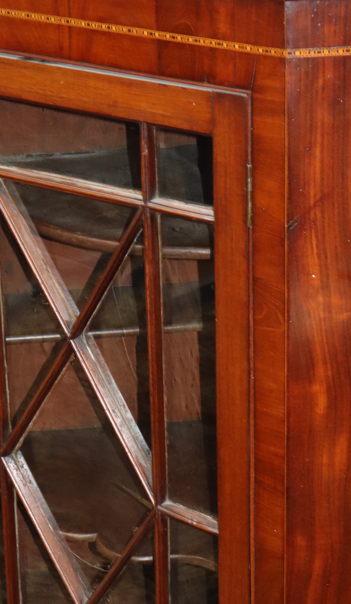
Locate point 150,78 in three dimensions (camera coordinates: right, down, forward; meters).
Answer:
(-0.03, -0.26, 1.40)

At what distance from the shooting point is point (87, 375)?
1.60m

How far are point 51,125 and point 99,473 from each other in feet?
1.57

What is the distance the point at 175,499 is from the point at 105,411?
152mm

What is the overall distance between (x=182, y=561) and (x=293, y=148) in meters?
0.59

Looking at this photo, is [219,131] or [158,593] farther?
[158,593]

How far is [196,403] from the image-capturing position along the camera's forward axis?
1.52 metres

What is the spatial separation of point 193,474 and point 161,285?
25 cm

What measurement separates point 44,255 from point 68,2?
33cm

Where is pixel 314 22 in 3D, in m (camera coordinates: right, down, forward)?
(0.14, -0.29, 1.29)

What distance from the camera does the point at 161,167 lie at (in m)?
1.44

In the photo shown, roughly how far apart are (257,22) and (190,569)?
72 centimetres

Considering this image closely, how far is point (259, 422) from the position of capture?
56.8 inches

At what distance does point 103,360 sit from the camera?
1.59 meters

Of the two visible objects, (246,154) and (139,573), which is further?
(139,573)

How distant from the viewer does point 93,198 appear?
152 cm

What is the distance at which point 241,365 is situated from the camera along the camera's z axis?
1.44 meters

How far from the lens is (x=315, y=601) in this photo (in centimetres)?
150

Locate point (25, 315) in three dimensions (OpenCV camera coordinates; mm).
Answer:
(-207, 19, 1652)

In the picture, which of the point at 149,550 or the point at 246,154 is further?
the point at 149,550

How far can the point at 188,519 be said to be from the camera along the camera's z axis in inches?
61.3
